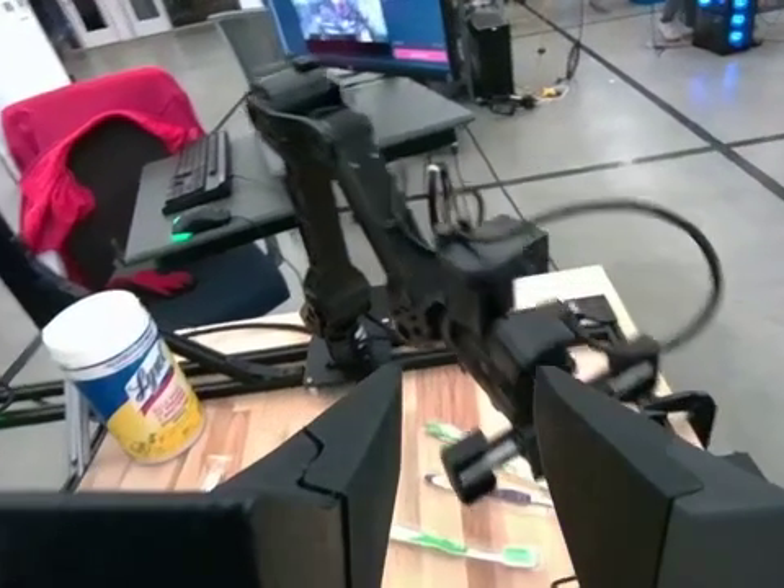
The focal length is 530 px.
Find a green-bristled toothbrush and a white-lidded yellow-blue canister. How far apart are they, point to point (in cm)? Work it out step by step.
Green-bristled toothbrush: at (518, 556), depth ≈ 51.9 cm
White-lidded yellow-blue canister: at (103, 343), depth ≈ 59.1 cm
Gap in the image plane ≈ 49.5 cm
Depth gap = 59.1 - 51.9 = 7.2 cm
Total distance = √(gap in the image plane² + depth gap²) = √(49.5² + 7.2²) = 50.0 cm
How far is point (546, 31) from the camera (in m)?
5.192
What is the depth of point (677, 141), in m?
3.150
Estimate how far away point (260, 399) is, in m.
0.760
